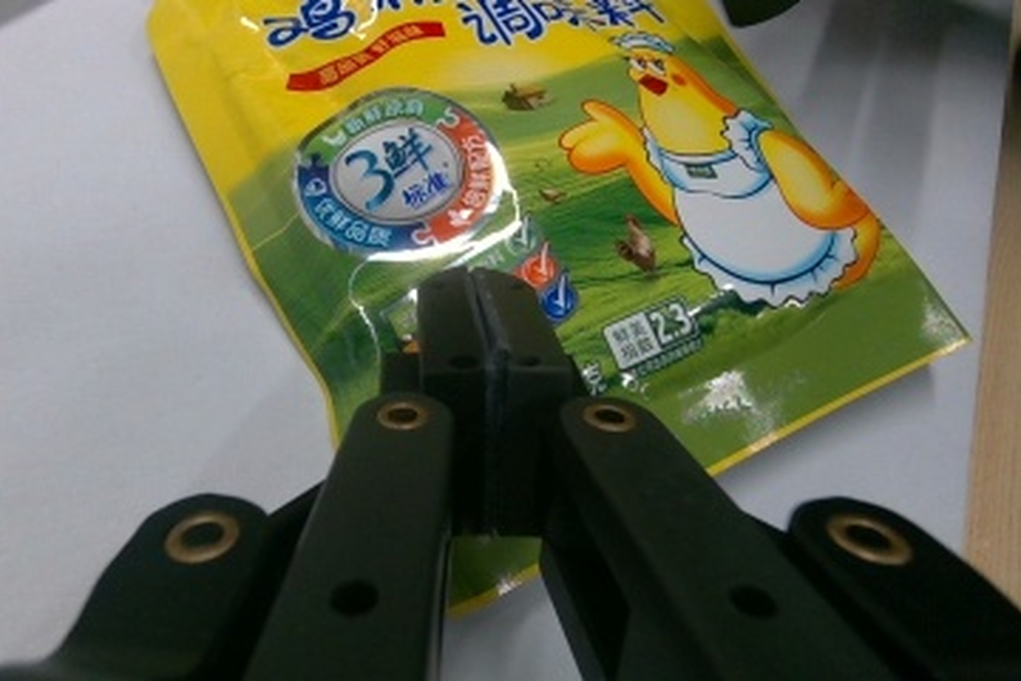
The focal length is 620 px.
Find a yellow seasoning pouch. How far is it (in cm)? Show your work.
Position in the image: (551, 140)
Edge pixels: (236, 235), (889, 235)
Size in pixels = 889 - 236 = 653 px
Actual size: about 14.0 cm
Depth = focal length * actual size / size in pixels = 620 * 14.0 / 653 = 13.3 cm
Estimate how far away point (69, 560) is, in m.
0.099
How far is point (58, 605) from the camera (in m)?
0.095
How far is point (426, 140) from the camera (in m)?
0.125
